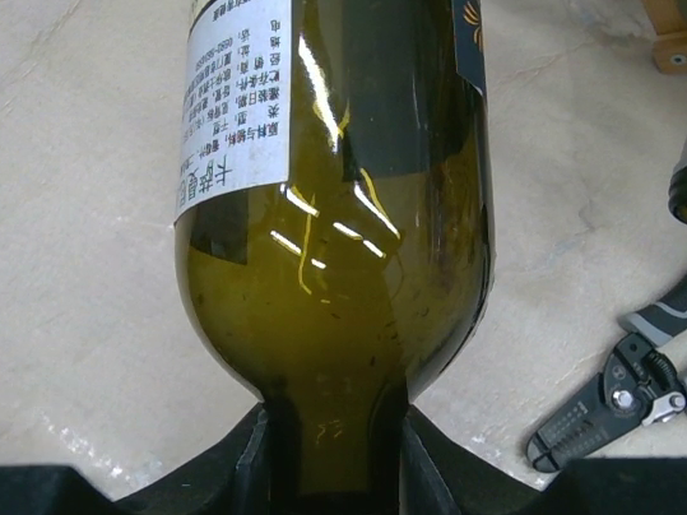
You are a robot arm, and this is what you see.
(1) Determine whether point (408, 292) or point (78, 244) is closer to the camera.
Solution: Point (408, 292)
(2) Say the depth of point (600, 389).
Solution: About 24.5cm
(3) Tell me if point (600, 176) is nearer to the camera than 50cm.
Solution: Yes
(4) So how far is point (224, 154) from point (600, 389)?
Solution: About 21.0cm
